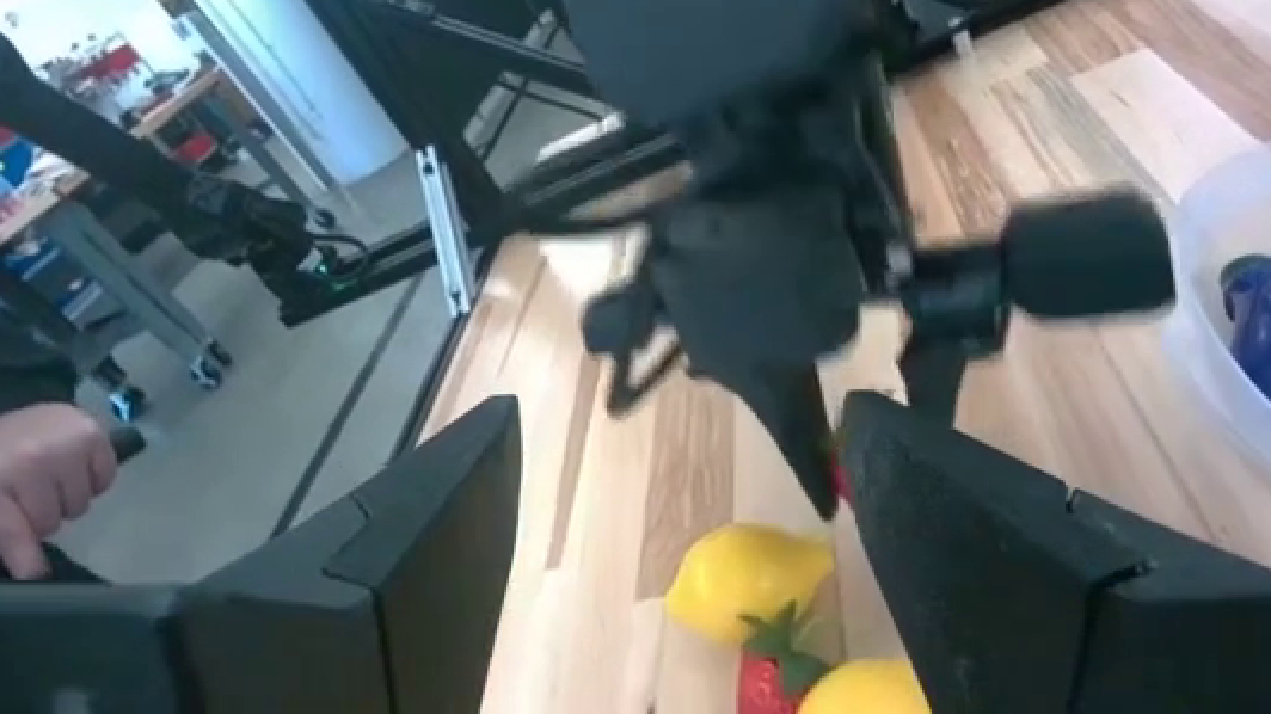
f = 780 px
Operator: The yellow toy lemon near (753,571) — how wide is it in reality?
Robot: My estimate is 4.9 centimeters.
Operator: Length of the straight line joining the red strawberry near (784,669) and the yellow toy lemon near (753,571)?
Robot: I get 3.4 centimeters.
